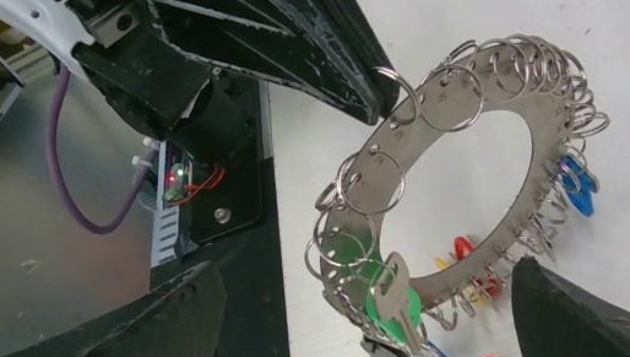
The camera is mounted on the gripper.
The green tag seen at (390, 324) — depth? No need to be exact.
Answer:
21 centimeters
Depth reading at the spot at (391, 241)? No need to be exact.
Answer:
37 centimeters
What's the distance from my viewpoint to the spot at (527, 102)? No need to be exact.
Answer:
20 centimeters
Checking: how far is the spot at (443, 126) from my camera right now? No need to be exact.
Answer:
18 centimeters
